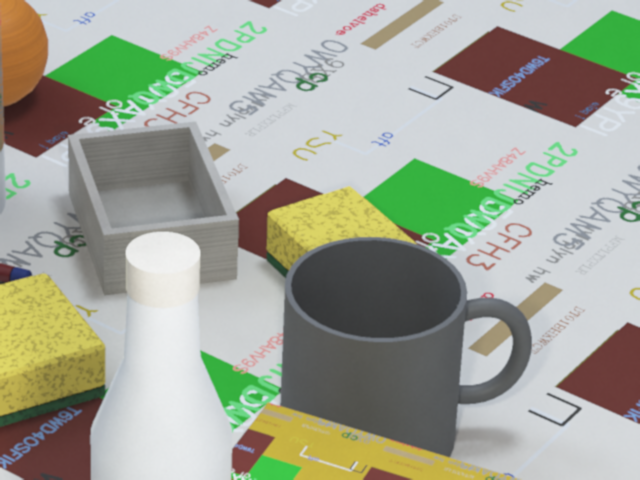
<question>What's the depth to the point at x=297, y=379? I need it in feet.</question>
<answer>approx. 4.4 ft</answer>
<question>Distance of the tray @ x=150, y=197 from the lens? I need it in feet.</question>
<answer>approx. 5.1 ft</answer>
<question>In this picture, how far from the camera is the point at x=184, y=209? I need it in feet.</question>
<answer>approx. 5.1 ft</answer>
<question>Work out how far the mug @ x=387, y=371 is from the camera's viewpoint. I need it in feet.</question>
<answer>approx. 4.3 ft</answer>
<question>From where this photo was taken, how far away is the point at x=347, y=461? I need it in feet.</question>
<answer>approx. 4.1 ft</answer>
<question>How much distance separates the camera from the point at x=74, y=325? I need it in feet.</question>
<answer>approx. 4.6 ft</answer>
